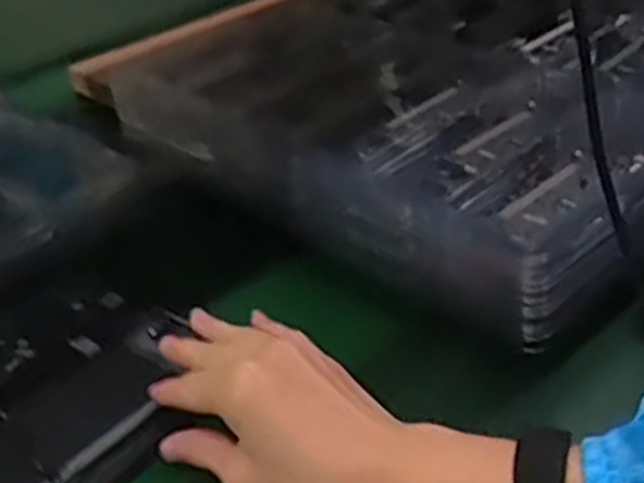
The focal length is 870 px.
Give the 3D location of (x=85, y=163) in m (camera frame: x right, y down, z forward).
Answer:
(-0.192, -0.063, 0.718)

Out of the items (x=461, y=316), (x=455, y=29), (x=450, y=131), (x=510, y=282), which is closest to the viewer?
(x=510, y=282)

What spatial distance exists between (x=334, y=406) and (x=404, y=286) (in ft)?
0.47

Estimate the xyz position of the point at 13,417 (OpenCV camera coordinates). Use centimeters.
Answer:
(-17.7, 10.1, 50.9)

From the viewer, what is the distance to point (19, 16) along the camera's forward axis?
150.6 cm

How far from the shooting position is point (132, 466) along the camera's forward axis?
463mm

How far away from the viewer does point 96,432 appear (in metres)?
0.49

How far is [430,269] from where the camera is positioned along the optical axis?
51.1cm

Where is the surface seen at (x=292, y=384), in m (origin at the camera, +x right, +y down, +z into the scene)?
(-0.014, 0.068, 0.413)

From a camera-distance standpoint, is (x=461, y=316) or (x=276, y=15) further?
(x=276, y=15)

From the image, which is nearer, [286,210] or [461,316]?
[461,316]

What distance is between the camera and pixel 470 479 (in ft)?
1.24

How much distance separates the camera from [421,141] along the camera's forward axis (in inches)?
23.10

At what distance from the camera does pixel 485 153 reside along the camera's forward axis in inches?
22.21

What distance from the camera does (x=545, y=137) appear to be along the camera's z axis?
56.7 centimetres

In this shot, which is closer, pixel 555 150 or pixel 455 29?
pixel 555 150

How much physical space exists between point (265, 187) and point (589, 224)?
0.23 metres

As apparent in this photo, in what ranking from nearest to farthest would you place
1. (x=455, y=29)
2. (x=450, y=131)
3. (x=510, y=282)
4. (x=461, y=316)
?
1. (x=510, y=282)
2. (x=461, y=316)
3. (x=450, y=131)
4. (x=455, y=29)

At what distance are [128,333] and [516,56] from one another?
0.36 meters

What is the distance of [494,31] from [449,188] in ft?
0.80

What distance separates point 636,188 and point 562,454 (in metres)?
0.20

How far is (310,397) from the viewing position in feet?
1.35

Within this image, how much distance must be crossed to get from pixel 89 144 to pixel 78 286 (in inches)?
6.19
